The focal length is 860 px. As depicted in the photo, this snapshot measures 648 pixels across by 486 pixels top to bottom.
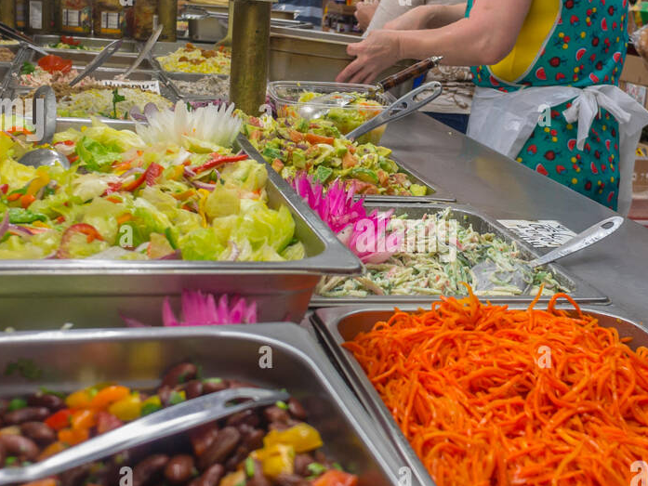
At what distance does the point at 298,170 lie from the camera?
244cm

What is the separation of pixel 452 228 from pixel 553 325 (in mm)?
666

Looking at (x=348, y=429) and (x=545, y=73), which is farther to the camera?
(x=545, y=73)

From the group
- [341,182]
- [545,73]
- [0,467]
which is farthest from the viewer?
[545,73]

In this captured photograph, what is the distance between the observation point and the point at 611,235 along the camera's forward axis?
237 centimetres

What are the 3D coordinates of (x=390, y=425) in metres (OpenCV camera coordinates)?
(0.10, 0.27, 1.27)

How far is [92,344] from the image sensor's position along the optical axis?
111cm

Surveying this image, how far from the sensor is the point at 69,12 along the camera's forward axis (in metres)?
4.79

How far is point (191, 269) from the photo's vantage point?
4.21ft

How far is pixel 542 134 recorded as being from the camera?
10.8 feet

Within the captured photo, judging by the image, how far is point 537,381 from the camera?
1376 mm

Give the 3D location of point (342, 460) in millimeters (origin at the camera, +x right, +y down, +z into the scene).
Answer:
(23, 259, 1016)

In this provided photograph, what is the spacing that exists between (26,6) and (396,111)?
2.68 metres

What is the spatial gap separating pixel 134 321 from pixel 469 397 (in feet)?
1.76

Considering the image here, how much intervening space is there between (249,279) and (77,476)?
471 mm

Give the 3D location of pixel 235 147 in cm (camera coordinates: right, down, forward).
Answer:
(-22, -24, 220)

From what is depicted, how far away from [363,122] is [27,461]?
2.10m

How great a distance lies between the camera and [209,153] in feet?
6.63

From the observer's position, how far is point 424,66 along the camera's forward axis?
316cm

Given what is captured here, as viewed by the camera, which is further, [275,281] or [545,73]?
[545,73]

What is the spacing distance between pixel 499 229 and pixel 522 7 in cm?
113

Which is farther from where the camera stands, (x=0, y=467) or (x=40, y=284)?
(x=40, y=284)

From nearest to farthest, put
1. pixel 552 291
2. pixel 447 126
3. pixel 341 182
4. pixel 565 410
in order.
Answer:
1. pixel 565 410
2. pixel 552 291
3. pixel 341 182
4. pixel 447 126
